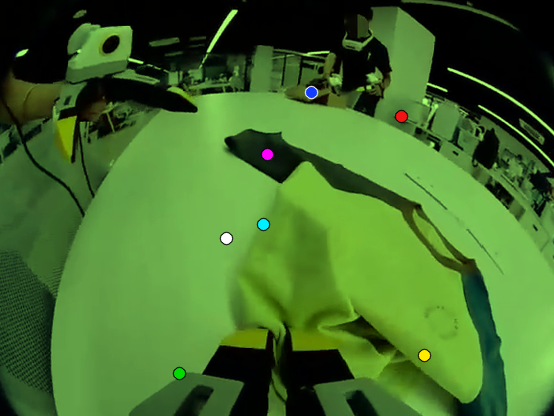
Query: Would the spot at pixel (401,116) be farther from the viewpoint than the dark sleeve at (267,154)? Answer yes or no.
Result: yes
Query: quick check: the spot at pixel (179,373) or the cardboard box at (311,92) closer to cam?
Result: the spot at pixel (179,373)
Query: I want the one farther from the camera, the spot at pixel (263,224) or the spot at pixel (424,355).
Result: the spot at pixel (263,224)
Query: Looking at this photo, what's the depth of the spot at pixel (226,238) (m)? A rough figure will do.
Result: 0.17 m
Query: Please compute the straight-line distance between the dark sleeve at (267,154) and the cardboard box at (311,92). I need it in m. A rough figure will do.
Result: 0.99 m
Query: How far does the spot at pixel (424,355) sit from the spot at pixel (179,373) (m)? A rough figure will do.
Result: 0.15 m
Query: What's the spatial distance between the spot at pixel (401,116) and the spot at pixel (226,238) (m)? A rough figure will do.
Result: 2.97 m
